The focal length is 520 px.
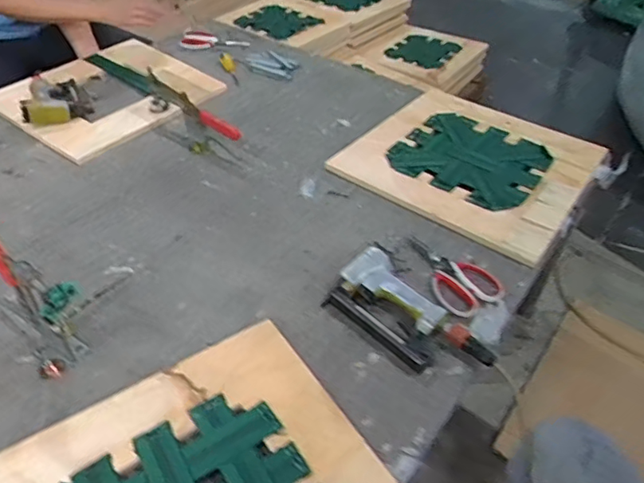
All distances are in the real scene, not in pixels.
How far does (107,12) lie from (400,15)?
121.5cm

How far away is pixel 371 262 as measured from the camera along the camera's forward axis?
32.00 inches

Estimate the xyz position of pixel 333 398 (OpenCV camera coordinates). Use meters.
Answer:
(0.015, 0.208, 0.683)

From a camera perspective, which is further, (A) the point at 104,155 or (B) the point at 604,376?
(B) the point at 604,376

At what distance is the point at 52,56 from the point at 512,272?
1.386 m

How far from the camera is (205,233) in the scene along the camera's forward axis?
909 millimetres

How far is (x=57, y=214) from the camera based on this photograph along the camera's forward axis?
0.956 meters

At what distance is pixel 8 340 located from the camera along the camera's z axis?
75.3cm

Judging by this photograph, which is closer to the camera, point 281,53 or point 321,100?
point 321,100

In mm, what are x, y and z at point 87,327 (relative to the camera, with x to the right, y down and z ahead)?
(-349, 128, 769)

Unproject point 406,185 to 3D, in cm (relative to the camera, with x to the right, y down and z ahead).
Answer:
(15.9, -10.6, 97.7)

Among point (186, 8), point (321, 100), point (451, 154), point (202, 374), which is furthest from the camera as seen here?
point (186, 8)

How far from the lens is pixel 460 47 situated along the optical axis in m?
2.103

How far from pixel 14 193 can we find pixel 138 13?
0.688m

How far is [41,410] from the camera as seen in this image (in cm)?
67.5

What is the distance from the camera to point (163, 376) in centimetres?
69.2

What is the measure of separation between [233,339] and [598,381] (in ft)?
3.235

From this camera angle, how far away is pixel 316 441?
24.92 inches

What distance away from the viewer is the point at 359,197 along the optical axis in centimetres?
98.1

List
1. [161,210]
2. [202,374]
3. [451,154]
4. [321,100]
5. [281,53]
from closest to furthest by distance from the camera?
[202,374] < [161,210] < [451,154] < [321,100] < [281,53]

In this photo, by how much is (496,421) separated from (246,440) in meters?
0.802

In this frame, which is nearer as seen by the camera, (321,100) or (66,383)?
(66,383)

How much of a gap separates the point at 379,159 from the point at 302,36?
1138mm
